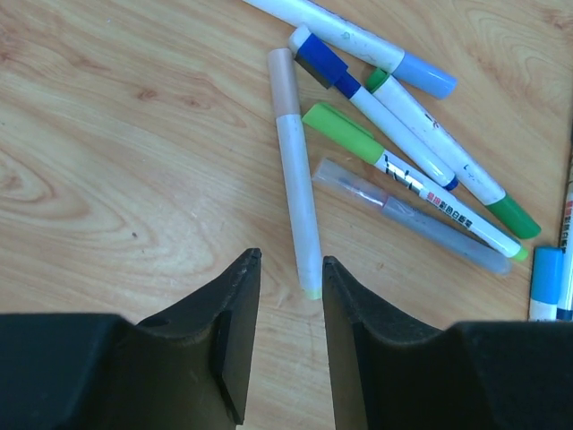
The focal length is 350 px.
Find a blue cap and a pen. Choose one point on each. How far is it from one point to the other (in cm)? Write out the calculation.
Blue cap: at (423, 75), depth ≈ 16.8 cm
Pen: at (315, 55), depth ≈ 16.0 cm
Offset in the image plane ≈ 5.3 cm
Depth offset = 16.8 - 16.0 = 0.8 cm
Distance = sqrt(offset in the image plane^2 + depth offset^2) = sqrt(5.3^2 + 0.8^2) = 5.4 cm
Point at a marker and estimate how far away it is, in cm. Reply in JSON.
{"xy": [389, 91], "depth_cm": 16.8}
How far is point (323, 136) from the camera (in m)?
0.18
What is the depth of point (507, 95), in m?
0.18
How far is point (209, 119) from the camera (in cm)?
17.2
